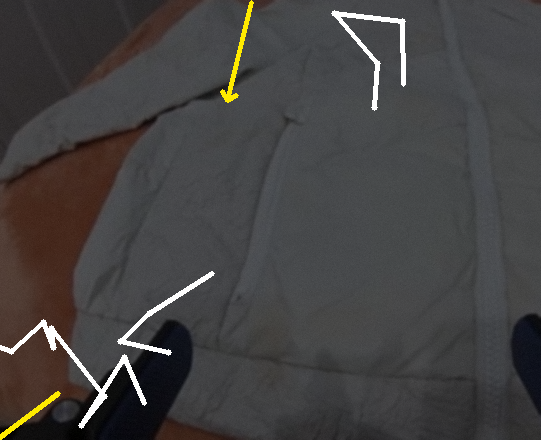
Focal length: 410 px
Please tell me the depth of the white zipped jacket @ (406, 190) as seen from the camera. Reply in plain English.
I'd estimate 248 millimetres.
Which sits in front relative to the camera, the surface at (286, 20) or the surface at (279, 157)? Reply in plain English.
The surface at (279, 157) is closest.
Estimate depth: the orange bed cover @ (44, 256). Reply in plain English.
Roughly 362 millimetres from the viewpoint.
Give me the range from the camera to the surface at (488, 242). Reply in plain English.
About 212 millimetres.
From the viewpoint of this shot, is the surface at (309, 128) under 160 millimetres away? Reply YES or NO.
NO
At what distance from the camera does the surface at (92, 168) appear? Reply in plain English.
That's 431 millimetres.
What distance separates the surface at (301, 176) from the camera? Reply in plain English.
Roughly 284 millimetres.
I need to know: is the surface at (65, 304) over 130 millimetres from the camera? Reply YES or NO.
YES
